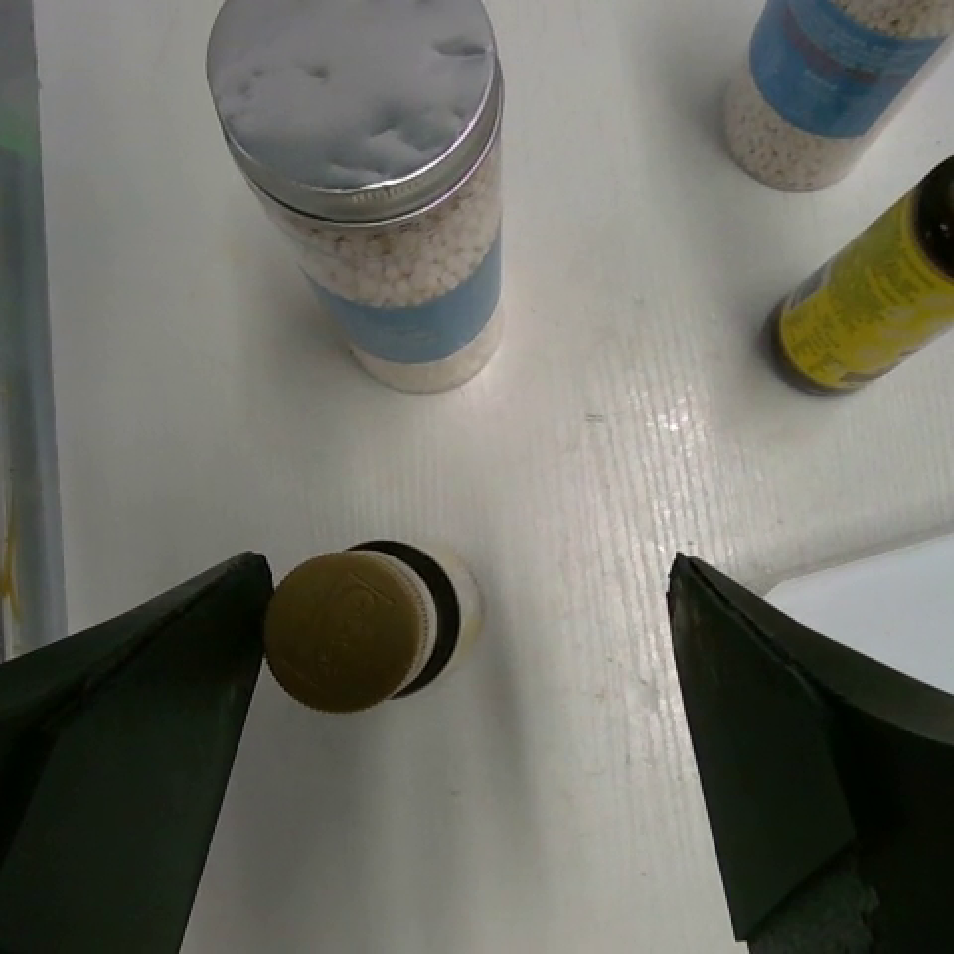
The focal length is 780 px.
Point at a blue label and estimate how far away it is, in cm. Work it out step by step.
Location: (829, 74)
Opposite edges: (752, 45), (900, 92)
Size in pixels = sqrt((900 - 752)^2 + (92 - 45)^2) = 155 px
Actual size ≈ 5.1 cm
Distance from the camera = focal length * actual size / size in pixels = 780 * 5.1 / 155 = 25.7 cm
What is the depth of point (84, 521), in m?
0.288
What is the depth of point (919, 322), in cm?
21.7
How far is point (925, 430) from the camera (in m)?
0.290
